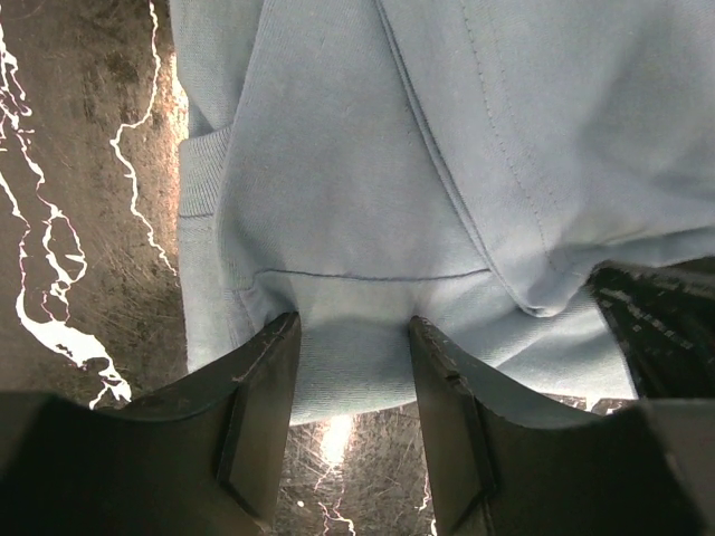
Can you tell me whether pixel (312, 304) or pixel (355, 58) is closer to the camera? pixel (355, 58)
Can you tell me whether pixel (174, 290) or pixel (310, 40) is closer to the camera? pixel (310, 40)
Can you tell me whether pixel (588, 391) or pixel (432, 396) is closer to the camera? pixel (432, 396)
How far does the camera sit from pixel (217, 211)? roughly 11.7 centimetres
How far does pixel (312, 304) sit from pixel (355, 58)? roughly 7.2 centimetres
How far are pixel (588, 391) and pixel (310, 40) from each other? roughly 15.4 centimetres
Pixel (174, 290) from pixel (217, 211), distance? roughly 4.5 centimetres
